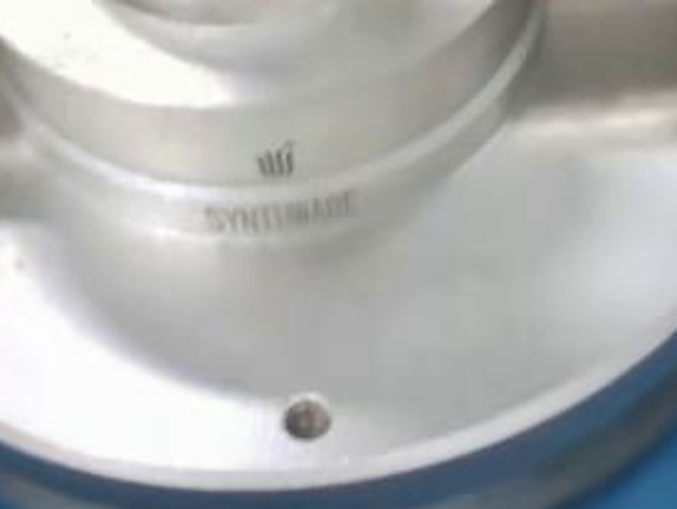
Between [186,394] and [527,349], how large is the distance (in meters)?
0.04

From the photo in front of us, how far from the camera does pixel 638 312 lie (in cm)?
19.2

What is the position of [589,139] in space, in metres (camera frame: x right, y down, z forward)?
(0.033, -0.015, 0.204)

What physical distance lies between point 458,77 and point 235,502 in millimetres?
59

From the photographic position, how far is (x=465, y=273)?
0.641 ft

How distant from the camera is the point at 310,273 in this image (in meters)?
0.20

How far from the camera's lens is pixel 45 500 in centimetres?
20.1

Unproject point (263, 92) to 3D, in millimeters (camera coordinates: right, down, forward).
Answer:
(-9, -20, 182)

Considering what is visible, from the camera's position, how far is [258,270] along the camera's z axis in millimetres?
197

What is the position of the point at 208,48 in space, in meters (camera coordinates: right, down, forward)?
(-0.016, -0.025, 0.182)

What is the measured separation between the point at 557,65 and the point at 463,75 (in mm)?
23

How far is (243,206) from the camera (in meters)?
0.20

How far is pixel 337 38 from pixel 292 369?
4.2cm

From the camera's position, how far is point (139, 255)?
0.655 ft

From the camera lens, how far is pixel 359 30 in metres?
0.18

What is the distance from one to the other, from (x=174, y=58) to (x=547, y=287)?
5.5cm

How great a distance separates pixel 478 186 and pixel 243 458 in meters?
0.05

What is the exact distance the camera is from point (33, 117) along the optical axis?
0.20 m
